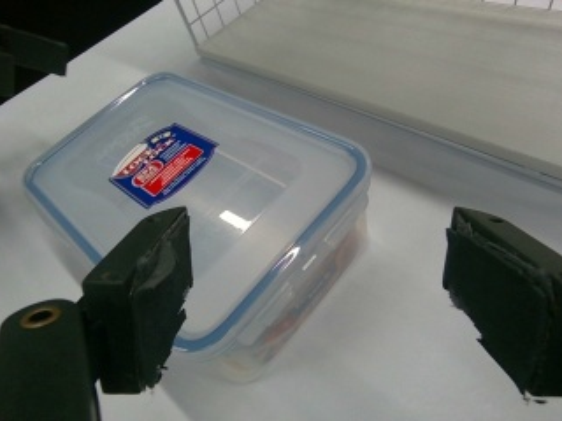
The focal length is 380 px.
Work out which of point (404, 120) and point (71, 85) is closer to the camera.

I'd say point (404, 120).

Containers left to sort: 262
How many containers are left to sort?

262 containers

between the box near (204, 202) and point (172, 44) which is further from camera

Point (172, 44) is further away.

Which is the more distant of point (213, 393) and point (246, 76)?

Point (246, 76) is farther.

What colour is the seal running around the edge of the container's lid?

The seal around the lid's edge is blue.

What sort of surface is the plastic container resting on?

It is resting on a smooth, white, flat surface.

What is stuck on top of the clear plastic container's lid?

A label with printed writing is stuck on top of the lid.

Let me know whether point (415, 149) is farther from the camera than 0.6m.

Nope

